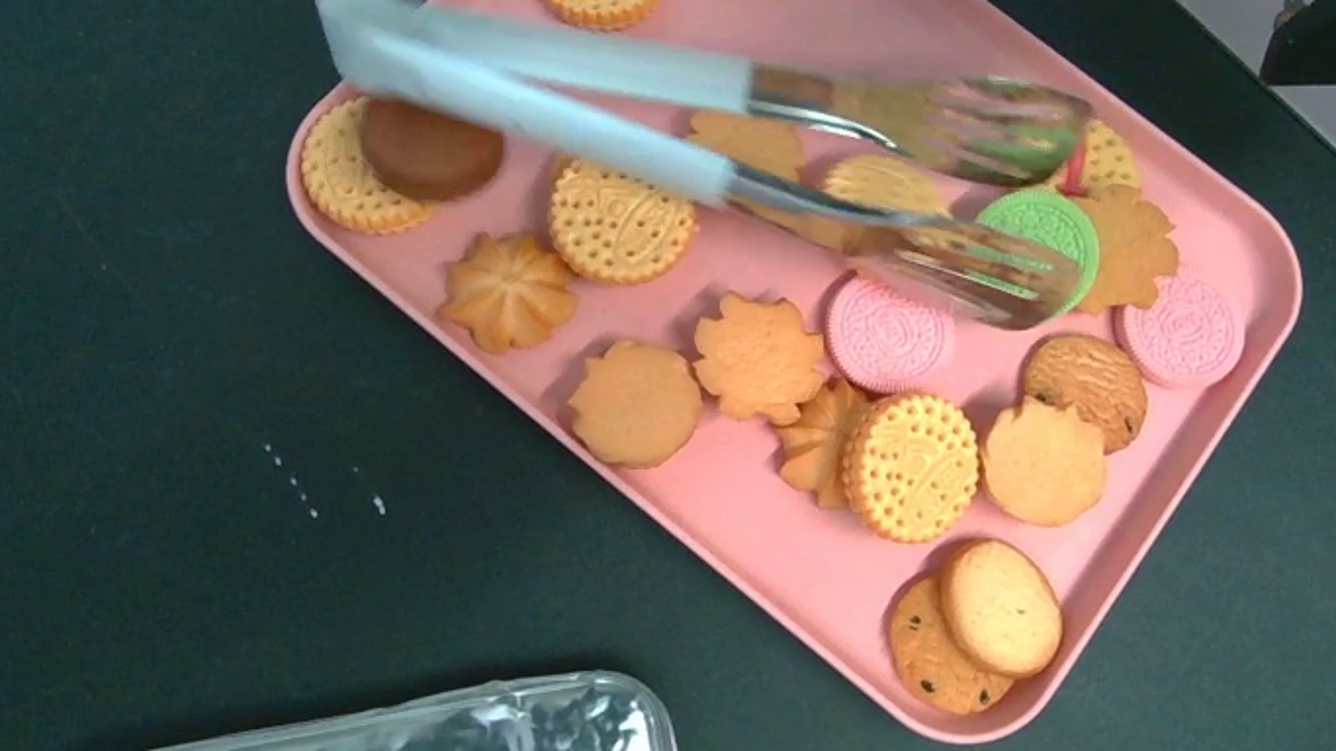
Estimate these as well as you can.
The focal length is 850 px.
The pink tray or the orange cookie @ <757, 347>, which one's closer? orange cookie
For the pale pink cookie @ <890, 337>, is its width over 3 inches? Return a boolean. false
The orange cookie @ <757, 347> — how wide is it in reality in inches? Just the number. 1.5
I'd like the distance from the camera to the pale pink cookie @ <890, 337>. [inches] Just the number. 11.3
